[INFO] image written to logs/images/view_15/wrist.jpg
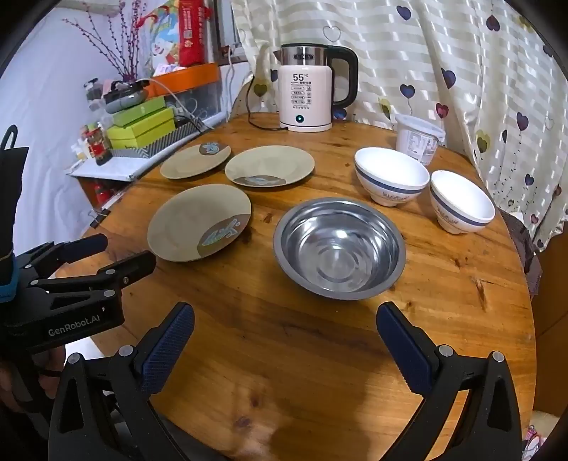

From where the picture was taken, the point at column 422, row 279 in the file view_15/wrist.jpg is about 208 mm away.
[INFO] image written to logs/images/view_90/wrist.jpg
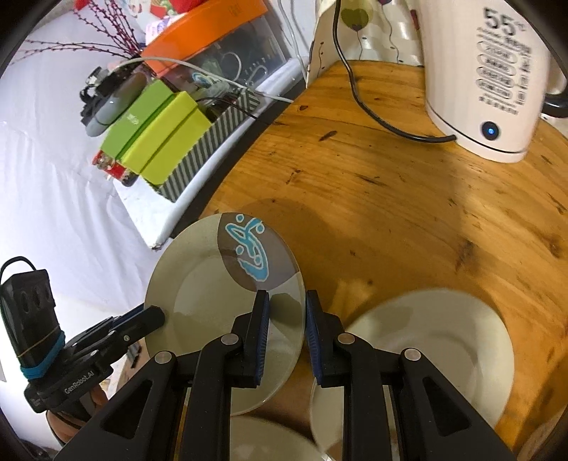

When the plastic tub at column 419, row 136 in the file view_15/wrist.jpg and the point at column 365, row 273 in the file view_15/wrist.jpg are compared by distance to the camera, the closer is the point at column 365, row 273 in the file view_15/wrist.jpg.
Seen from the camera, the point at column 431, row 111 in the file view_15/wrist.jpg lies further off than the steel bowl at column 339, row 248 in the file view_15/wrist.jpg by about 227 mm.
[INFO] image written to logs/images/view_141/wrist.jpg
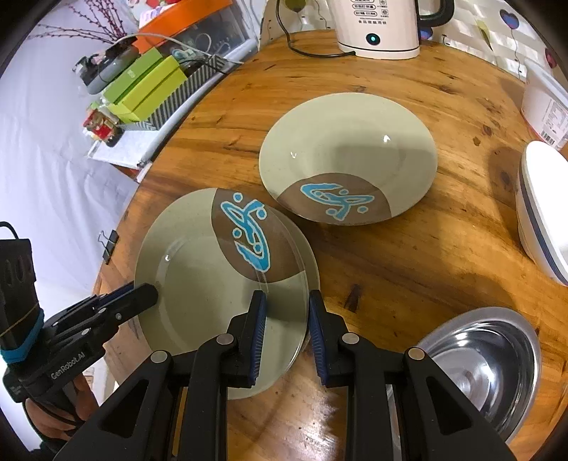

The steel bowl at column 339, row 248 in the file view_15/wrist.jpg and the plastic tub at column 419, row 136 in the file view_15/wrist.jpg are 316 mm apart.
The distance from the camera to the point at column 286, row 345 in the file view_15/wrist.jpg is 175 mm.
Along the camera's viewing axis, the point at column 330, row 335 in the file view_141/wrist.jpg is 82 mm out.
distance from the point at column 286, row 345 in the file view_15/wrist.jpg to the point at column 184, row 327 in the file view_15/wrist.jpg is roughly 113 mm
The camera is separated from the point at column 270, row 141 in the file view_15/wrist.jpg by 466 mm.
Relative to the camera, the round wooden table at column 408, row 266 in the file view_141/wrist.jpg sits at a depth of 132 mm.
